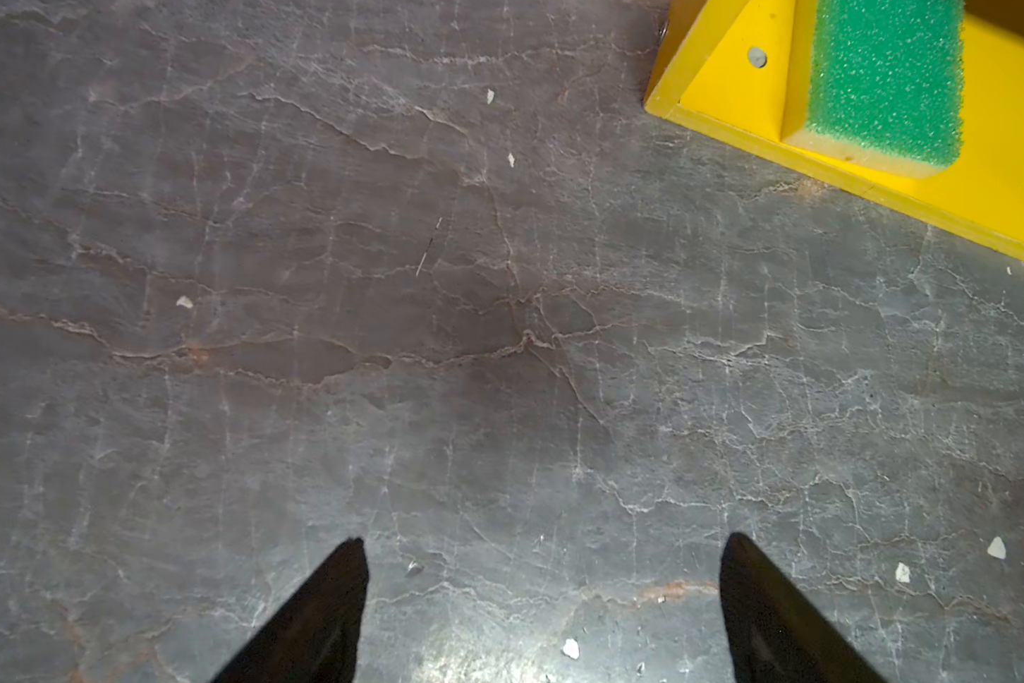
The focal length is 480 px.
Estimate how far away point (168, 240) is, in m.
0.183
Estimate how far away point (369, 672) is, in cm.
16.7
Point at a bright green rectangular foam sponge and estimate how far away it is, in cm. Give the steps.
Position in the image: (875, 61)
Edges: (794, 28), (960, 43)
Apparent size = sqrt((960 - 794)^2 + (43 - 28)^2) = 167 px
Actual size: about 7.1 cm
Depth = focal length * actual size / apparent size = 480 * 7.1 / 167 = 20.4 cm
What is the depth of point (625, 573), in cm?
18.5
